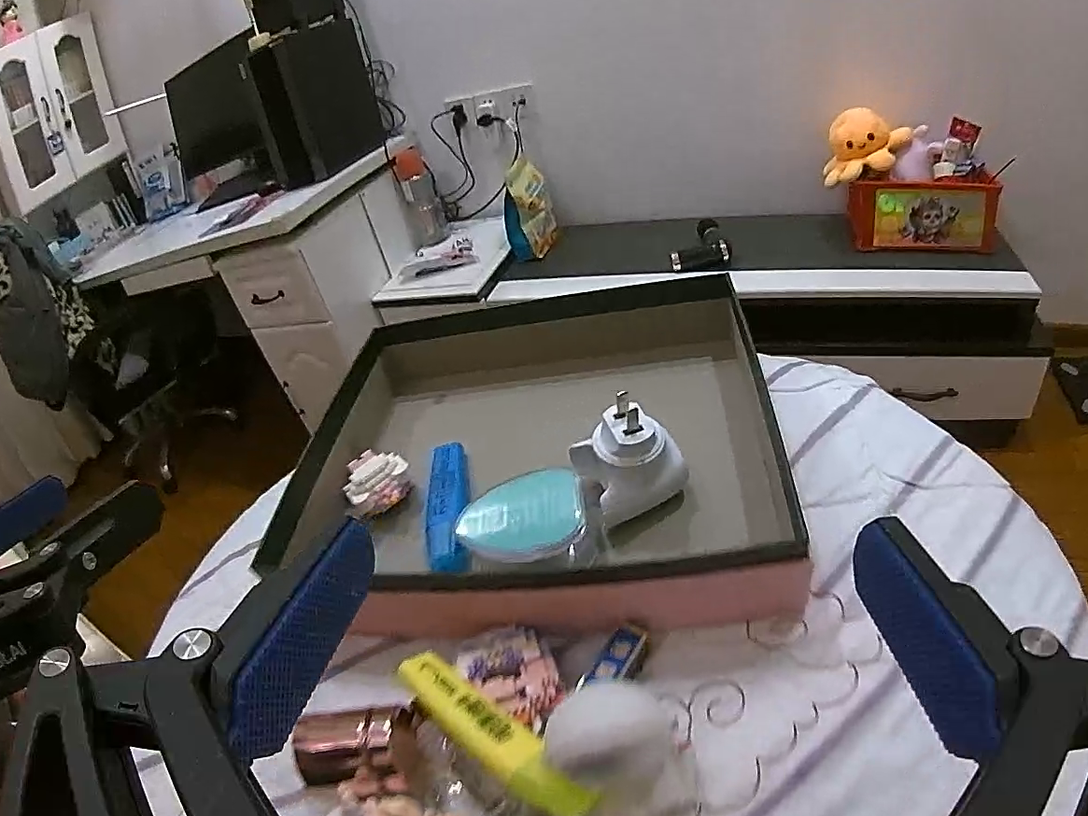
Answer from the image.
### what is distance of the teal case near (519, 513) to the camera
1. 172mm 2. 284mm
2. 284mm

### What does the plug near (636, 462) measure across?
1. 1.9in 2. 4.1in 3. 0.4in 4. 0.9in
1. 1.9in

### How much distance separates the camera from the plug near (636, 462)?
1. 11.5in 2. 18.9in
1. 11.5in

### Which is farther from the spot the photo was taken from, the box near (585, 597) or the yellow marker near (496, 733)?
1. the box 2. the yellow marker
1. the box

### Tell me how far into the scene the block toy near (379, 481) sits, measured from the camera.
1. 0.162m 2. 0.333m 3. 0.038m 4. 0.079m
2. 0.333m

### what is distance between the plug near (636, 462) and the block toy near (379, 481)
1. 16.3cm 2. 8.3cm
1. 16.3cm

